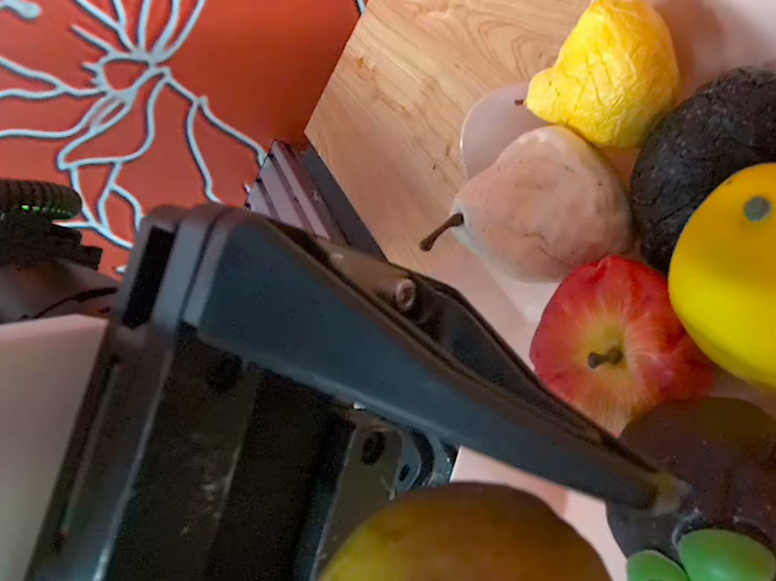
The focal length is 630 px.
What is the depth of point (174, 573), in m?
0.11
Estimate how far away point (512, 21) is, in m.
0.42
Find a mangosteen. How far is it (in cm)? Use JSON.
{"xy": [741, 473], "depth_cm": 17.0}
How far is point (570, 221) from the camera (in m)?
0.25
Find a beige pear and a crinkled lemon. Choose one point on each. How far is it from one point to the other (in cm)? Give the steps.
Beige pear: pixel (547, 201), depth ~ 24.9 cm
Crinkled lemon: pixel (604, 74), depth ~ 24.1 cm
Difference in the image plane ~ 4.9 cm
Depth difference = 24.9 - 24.1 = 0.8 cm
Total distance = sqrt(difference in the image plane**2 + depth difference**2) = sqrt(4.9**2 + 0.8**2) = 5.0 cm
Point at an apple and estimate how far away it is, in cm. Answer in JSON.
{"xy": [614, 346], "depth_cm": 22.5}
